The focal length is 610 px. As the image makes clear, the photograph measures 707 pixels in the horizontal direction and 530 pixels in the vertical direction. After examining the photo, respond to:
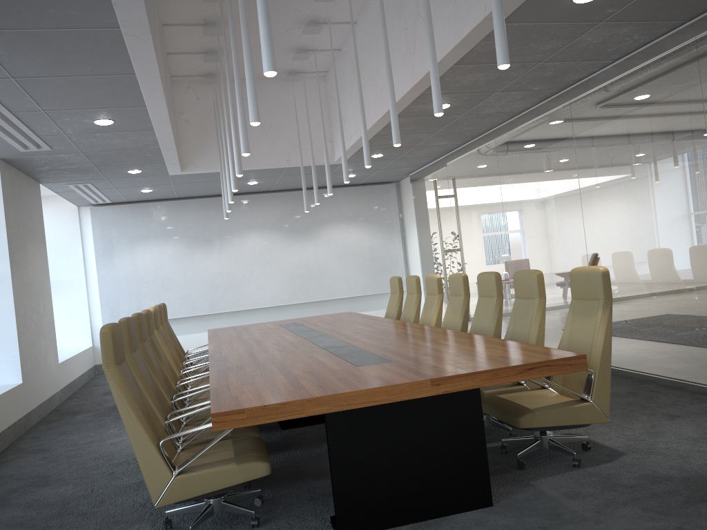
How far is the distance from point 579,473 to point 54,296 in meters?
11.3

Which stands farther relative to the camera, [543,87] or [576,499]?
[543,87]

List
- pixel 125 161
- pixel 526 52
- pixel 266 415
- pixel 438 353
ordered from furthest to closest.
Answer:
pixel 125 161 → pixel 526 52 → pixel 438 353 → pixel 266 415

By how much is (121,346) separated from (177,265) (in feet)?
30.3

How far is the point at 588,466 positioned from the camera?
4371 mm

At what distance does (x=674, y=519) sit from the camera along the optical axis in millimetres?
3406

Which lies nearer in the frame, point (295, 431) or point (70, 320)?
point (295, 431)

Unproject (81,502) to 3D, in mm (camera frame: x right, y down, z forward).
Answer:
(-2130, 1860, 4789)

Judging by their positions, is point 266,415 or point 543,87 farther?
point 543,87

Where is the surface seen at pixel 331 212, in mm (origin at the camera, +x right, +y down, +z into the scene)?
(-489, -1171, 13754)

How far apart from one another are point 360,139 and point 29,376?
561cm

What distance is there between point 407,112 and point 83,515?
18.7 feet

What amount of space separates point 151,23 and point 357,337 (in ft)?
11.1

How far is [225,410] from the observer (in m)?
3.31

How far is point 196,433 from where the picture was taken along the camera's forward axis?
14.4 ft

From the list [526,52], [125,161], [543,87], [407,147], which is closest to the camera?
[526,52]

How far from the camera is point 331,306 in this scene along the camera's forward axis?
547 inches

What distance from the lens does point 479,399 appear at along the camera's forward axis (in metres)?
3.86

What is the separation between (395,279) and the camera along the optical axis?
367 inches

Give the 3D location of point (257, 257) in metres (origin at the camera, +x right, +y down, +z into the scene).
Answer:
(-2.08, -0.16, 13.34)

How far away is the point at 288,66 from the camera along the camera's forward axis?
9989 millimetres

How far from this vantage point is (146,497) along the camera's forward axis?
187 inches

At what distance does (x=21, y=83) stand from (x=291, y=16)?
12.6ft
